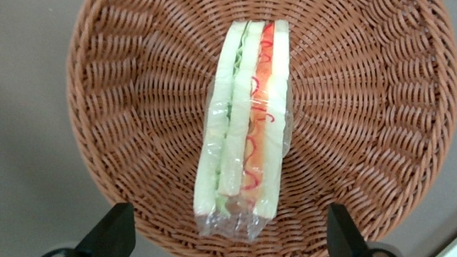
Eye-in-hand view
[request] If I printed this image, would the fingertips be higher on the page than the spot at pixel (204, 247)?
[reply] yes
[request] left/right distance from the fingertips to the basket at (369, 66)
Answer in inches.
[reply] 4.2 to the right
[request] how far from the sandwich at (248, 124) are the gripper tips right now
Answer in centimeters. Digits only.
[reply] 5.5
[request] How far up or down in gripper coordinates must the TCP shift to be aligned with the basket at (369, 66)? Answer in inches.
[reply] 2.5 up
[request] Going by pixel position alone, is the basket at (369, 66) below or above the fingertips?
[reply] above
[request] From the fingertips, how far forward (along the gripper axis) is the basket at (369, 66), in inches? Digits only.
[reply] 4.9
